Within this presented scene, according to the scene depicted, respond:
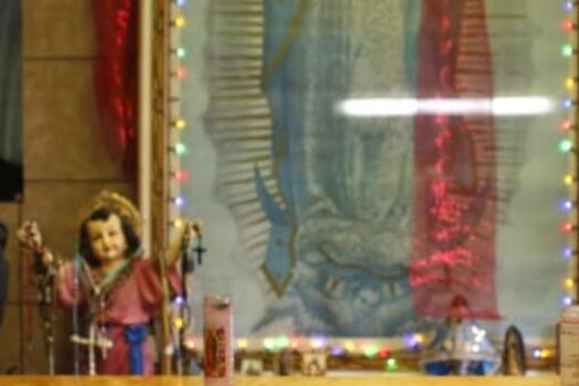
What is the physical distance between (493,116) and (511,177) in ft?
0.59

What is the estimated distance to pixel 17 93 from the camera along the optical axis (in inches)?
169

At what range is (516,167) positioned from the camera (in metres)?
4.11

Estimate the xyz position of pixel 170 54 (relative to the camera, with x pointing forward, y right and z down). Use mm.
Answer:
(4164, -335, -391)

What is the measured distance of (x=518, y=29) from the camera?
4.08 metres

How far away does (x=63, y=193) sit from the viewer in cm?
431

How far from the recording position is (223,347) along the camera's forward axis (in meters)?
2.60

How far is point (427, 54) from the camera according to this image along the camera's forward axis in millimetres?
4131

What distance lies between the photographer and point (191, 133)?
4203mm

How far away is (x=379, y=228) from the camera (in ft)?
13.7

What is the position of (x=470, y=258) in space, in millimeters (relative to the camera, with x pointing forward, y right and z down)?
(4137, 513, 187)

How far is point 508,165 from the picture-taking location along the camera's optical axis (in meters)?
4.11

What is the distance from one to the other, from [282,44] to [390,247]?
654 mm

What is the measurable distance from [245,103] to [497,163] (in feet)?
2.42

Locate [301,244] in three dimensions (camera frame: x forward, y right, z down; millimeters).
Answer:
(4200, 35, 146)

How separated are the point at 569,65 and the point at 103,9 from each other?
1342 millimetres

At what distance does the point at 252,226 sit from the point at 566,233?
895mm

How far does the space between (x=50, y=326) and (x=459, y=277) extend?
44.7 inches
